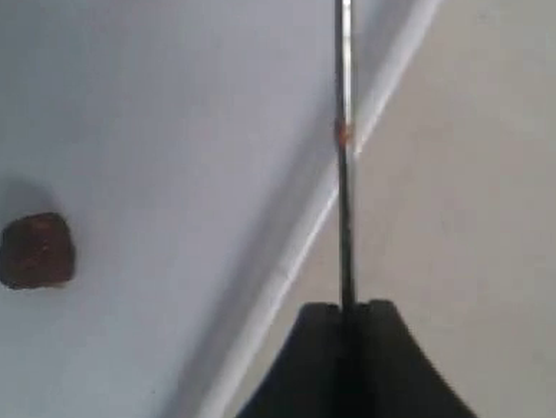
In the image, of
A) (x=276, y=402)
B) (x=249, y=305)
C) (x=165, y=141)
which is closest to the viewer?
(x=276, y=402)

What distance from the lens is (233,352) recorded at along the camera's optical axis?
209 mm

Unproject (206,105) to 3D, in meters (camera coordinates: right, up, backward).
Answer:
(-0.023, 0.033, -0.226)

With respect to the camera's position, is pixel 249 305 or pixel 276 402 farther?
pixel 249 305

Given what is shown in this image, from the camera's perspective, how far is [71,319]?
239mm

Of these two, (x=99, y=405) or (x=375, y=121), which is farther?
(x=99, y=405)

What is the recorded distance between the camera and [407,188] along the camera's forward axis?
200 mm

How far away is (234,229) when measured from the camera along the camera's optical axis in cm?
21.8

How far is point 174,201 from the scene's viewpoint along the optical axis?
8.96 inches

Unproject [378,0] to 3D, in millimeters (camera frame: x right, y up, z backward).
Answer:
(30, 62, -206)

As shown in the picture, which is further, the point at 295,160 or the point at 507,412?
the point at 295,160

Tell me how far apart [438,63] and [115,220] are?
11.4 centimetres

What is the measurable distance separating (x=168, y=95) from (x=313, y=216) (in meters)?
0.067

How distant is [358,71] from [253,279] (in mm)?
69

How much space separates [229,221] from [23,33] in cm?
10.7

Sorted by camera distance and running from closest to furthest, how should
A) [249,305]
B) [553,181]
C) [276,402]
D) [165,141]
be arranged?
[276,402]
[553,181]
[249,305]
[165,141]

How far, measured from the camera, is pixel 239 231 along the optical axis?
218mm

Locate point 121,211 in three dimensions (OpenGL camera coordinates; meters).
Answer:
(-0.050, -0.001, -0.235)

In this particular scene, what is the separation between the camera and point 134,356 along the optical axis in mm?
229

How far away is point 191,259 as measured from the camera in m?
0.223

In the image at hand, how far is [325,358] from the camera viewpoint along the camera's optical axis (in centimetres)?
9.7

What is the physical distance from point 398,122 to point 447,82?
1.8cm

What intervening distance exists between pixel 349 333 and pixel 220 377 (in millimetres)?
111
